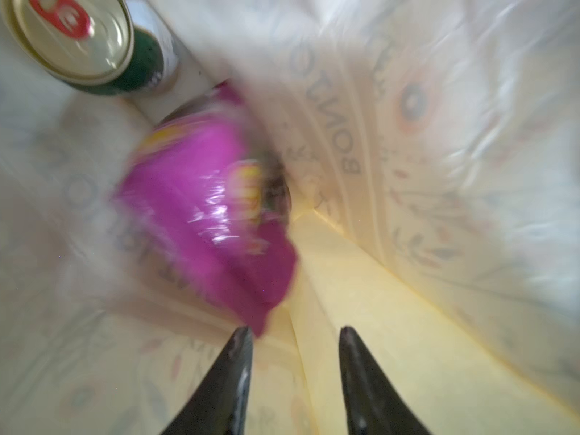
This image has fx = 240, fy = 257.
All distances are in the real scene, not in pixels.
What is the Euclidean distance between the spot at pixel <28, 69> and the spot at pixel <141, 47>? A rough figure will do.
2 in
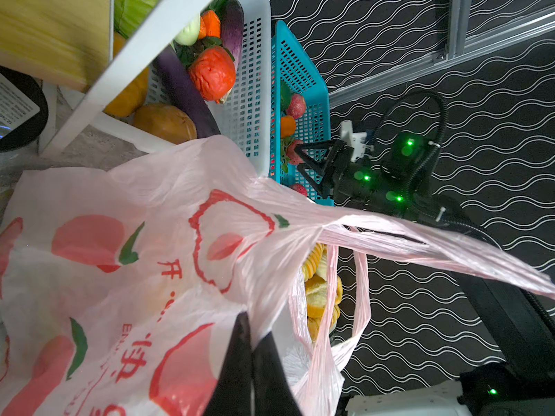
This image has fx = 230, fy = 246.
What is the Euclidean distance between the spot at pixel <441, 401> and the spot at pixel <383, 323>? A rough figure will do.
13 in
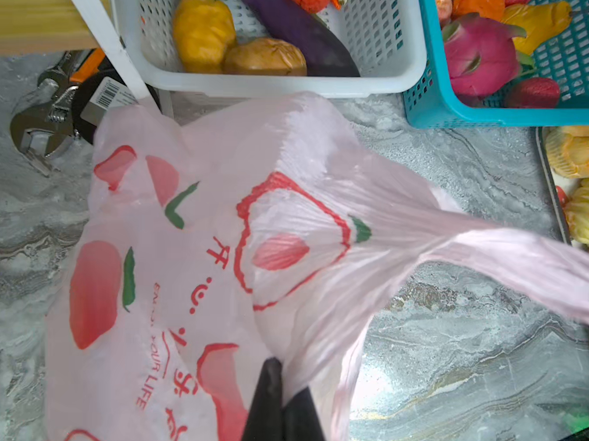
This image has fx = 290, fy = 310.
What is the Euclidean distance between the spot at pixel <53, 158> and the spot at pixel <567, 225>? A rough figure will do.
25 in
